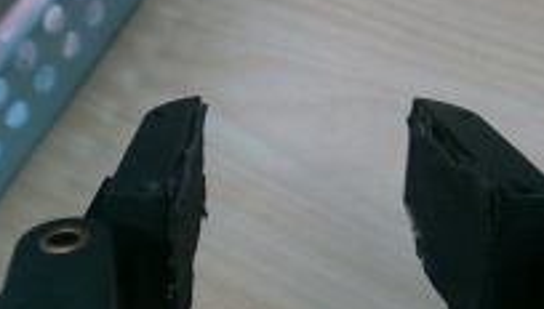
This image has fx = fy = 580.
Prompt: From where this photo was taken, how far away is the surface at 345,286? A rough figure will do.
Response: 183 millimetres

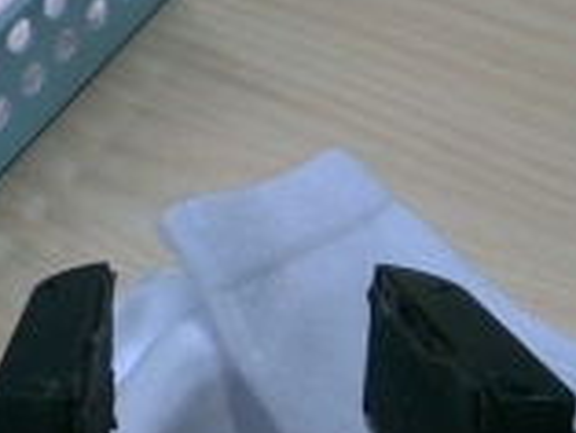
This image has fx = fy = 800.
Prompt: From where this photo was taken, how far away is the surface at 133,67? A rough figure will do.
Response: 251 millimetres

